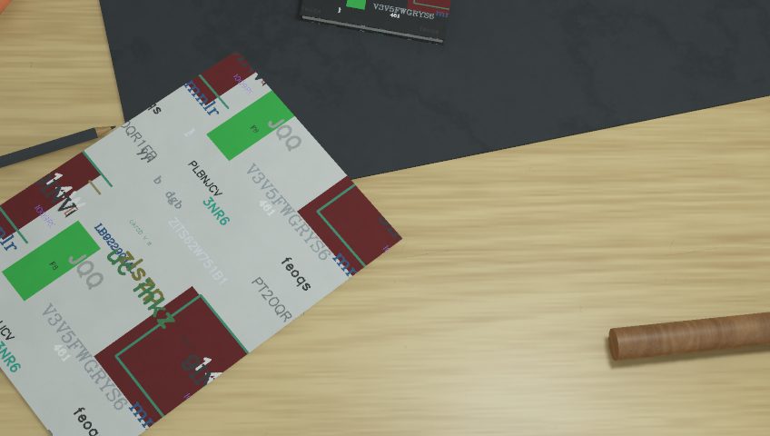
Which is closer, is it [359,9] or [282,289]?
[282,289]

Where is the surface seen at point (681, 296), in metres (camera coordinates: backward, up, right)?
(-1.067, -0.061, 0.231)

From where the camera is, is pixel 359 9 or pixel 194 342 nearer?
pixel 194 342

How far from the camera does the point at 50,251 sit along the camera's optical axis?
103.3 centimetres

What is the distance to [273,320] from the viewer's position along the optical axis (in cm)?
102.7

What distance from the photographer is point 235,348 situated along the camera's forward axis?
1015 mm

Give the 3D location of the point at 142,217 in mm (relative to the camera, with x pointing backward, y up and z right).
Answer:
(-1050, 0, -186)

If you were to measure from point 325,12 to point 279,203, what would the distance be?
0.173 m

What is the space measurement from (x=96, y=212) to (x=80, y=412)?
0.517 feet

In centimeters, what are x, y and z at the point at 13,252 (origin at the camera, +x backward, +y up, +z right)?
(-103.0, -2.6, -27.9)

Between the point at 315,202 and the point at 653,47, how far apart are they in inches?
12.61

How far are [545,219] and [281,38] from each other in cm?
26.2

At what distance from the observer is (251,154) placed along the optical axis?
108.0 centimetres

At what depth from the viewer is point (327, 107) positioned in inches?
43.43

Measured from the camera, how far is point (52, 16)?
3.663 feet

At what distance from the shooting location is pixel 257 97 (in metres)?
1.101

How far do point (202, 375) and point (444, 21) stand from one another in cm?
35.7

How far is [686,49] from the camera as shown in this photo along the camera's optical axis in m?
1.156

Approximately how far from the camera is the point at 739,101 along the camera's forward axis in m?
1.141

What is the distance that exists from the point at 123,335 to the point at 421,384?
224mm
